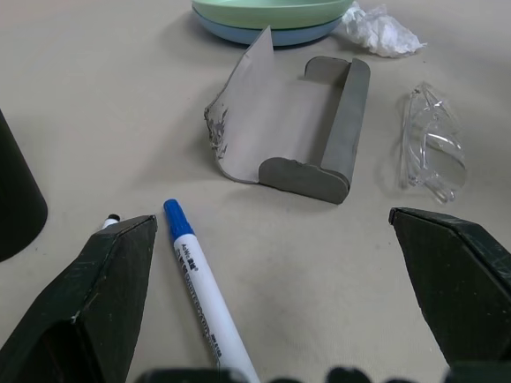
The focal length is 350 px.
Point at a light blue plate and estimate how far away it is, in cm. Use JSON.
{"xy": [283, 37], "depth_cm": 31.7}
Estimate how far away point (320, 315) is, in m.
0.14
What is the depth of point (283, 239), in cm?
16.9
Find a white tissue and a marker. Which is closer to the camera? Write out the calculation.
White tissue: at (373, 29), depth: about 32.1 cm
Marker: at (220, 331), depth: about 12.5 cm
Comparison: 12.5 < 32.1
Answer: marker
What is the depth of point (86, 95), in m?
0.27
